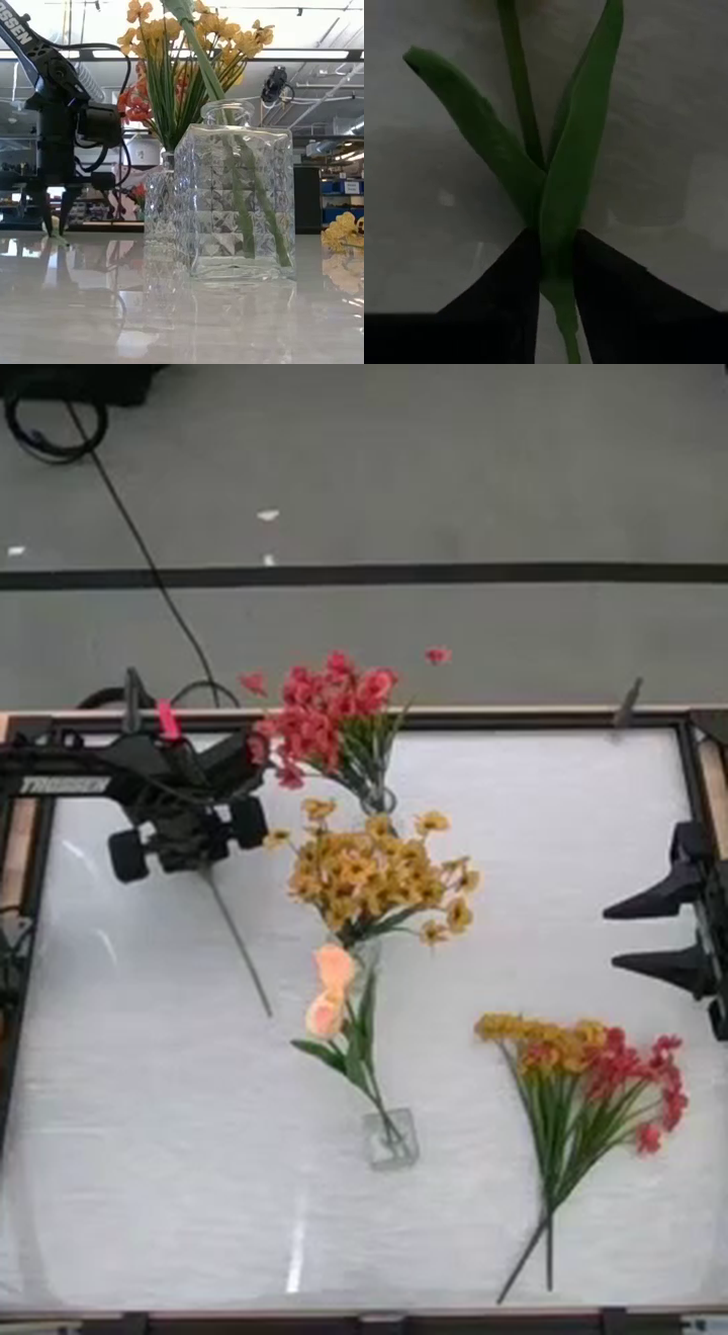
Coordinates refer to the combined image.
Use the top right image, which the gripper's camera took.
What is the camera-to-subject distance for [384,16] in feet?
0.294

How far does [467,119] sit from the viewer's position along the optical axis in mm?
98

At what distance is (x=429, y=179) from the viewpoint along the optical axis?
0.343 feet

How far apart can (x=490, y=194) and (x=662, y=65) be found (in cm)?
6.7

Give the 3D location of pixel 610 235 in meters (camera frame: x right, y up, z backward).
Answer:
(0.023, -0.019, -0.118)

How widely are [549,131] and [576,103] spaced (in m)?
0.012

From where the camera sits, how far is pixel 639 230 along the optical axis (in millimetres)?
118

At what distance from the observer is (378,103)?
9.6 centimetres

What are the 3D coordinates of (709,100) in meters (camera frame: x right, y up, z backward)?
(0.051, 0.026, -0.106)

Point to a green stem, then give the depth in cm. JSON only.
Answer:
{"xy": [556, 265], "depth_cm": 10.7}

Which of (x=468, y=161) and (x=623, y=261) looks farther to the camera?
(x=468, y=161)

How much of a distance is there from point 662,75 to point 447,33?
0.066m

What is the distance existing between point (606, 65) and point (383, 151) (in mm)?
74

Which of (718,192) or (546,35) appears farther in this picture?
(718,192)

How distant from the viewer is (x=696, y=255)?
123 millimetres

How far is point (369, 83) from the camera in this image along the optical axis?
0.094m

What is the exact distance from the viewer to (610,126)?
106mm
